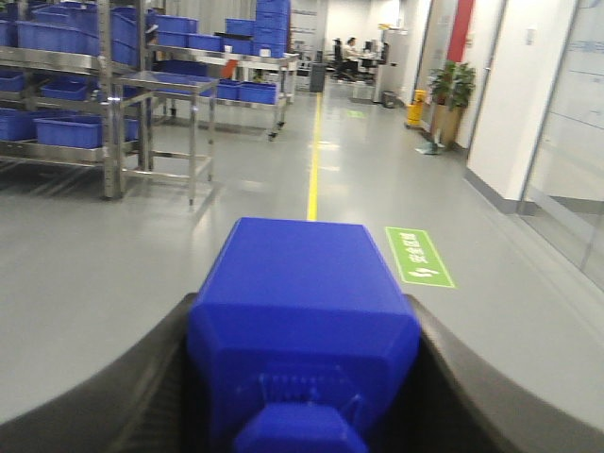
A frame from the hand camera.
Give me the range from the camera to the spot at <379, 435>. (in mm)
approximately 93 mm
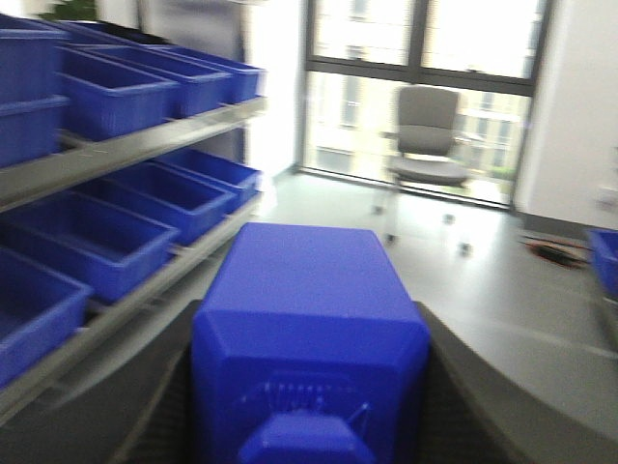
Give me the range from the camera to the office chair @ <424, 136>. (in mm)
approximately 3036 mm
